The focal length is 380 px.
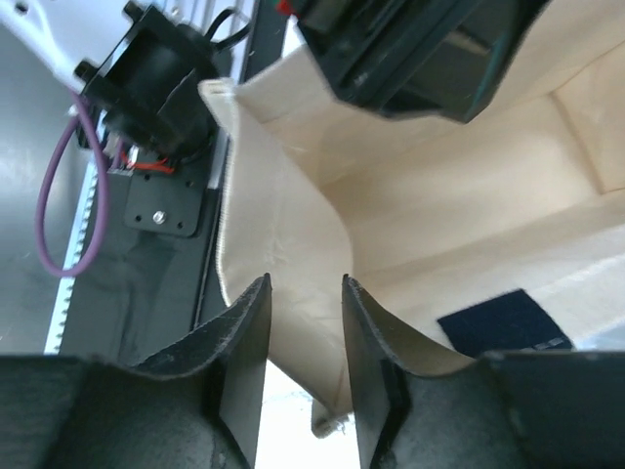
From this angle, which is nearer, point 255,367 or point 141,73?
point 255,367

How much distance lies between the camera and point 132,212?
36.1 centimetres

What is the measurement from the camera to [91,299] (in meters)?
0.354

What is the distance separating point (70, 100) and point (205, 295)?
0.237 meters

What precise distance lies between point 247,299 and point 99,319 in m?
0.301

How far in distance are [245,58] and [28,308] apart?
32.4cm

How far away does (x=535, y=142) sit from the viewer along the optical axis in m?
0.391

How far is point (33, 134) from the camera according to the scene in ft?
1.218

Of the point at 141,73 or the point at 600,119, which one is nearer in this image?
the point at 141,73

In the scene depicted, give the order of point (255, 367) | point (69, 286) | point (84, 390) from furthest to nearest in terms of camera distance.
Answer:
point (69, 286) → point (255, 367) → point (84, 390)

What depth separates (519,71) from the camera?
0.298 m

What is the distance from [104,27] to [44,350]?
0.948 ft

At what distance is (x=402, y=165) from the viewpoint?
38.2cm

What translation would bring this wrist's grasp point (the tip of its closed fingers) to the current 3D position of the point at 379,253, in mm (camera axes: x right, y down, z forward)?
(69, -3, 226)

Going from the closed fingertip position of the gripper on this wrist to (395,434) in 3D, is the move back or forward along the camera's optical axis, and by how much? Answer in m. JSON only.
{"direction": "back", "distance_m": 0.087}

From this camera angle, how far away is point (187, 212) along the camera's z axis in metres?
0.363

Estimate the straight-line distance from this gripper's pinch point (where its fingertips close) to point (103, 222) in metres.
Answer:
0.198

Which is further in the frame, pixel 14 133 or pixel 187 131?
pixel 14 133

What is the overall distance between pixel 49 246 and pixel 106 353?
0.382 ft

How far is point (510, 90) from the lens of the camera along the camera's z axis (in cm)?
33.5

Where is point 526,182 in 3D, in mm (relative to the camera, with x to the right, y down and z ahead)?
(221, -54, 387)

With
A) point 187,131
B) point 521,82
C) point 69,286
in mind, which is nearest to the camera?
point 187,131

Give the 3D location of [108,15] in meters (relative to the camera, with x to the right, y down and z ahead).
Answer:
(-0.122, -0.133, 0.228)

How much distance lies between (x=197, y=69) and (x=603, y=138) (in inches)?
14.79

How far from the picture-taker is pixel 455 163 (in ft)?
1.262

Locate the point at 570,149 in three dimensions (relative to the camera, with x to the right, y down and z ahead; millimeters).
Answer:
(269, -88, 391)

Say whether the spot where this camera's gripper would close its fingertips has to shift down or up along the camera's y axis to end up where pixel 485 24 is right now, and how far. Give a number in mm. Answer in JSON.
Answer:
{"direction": "up", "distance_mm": 80}
